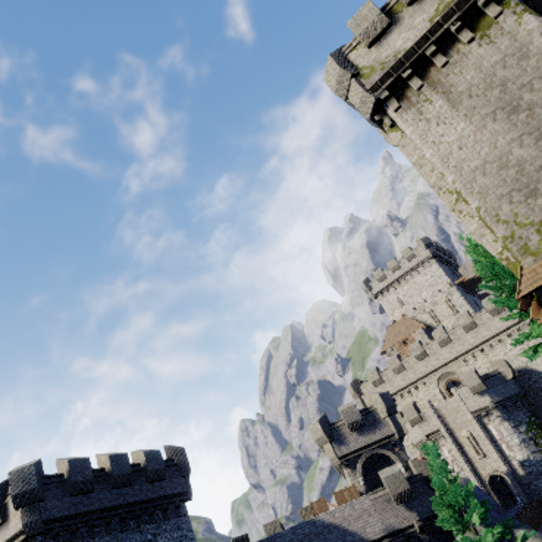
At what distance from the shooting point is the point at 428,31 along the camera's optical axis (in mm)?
21410

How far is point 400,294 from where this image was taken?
234ft

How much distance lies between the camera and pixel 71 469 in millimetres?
23156

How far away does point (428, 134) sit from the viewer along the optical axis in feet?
69.5

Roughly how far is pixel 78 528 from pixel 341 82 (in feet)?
84.1

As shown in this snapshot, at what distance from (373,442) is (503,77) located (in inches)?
1080

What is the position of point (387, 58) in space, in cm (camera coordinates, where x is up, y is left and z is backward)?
(949, -499, -2243)

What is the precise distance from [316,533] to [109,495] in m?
14.7

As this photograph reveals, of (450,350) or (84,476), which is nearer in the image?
(84,476)

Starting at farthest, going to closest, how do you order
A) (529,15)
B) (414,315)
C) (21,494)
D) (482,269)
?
1. (414,315)
2. (482,269)
3. (21,494)
4. (529,15)

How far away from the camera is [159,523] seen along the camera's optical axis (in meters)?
26.2

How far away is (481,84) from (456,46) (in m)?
2.27

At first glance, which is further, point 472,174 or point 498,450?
point 498,450

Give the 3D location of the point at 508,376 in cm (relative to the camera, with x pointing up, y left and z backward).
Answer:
(-1031, -2225, -4777)

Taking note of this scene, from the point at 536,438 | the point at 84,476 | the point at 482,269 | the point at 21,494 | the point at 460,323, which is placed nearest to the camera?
the point at 21,494

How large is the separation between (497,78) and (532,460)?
37282mm

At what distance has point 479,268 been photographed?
2897 cm

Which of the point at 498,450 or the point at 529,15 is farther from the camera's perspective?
the point at 498,450

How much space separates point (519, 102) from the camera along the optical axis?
19.3 meters

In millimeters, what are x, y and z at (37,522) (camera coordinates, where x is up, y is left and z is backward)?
(-12093, 11252, -20772)

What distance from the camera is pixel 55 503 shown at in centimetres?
2195

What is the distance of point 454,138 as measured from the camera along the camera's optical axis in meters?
20.5

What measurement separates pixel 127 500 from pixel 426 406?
3423cm
